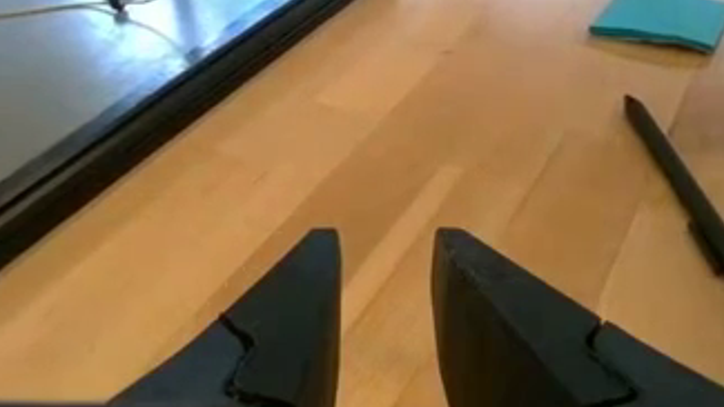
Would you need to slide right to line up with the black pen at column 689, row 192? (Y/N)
Y
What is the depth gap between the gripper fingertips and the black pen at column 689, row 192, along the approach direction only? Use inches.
8 in
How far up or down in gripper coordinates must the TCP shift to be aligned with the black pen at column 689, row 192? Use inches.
3 in down
